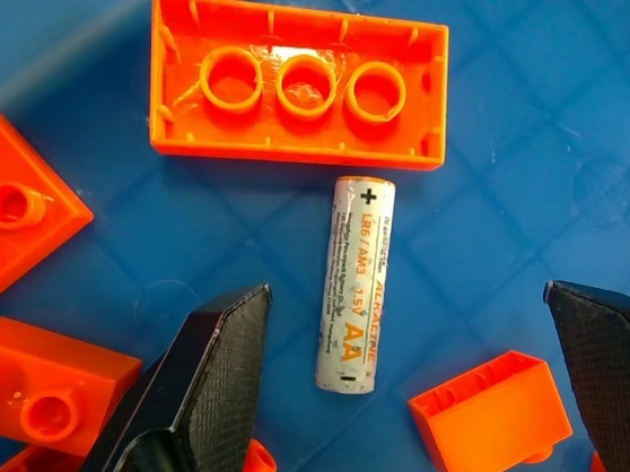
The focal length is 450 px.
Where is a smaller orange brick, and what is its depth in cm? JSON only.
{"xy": [490, 420], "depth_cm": 10.7}
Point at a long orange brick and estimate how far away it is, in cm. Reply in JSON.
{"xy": [299, 84], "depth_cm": 9.8}
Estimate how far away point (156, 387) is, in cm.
6.4
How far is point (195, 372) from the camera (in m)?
0.065
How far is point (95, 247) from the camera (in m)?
0.101
